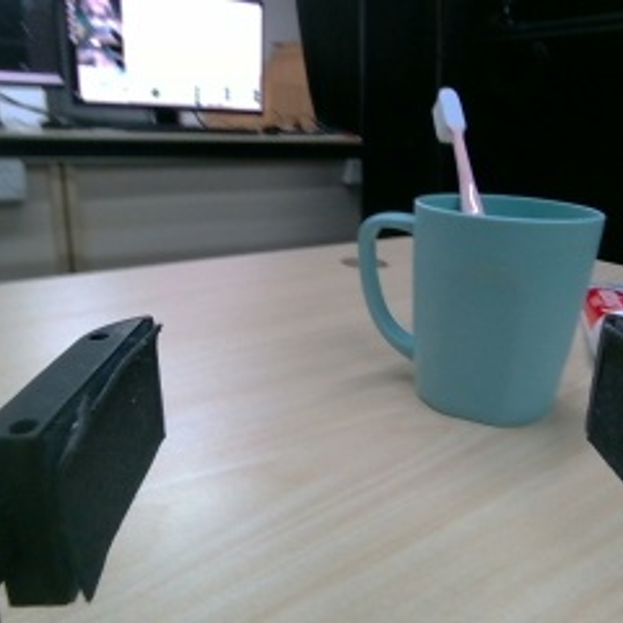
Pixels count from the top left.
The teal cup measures 110 millimetres across.
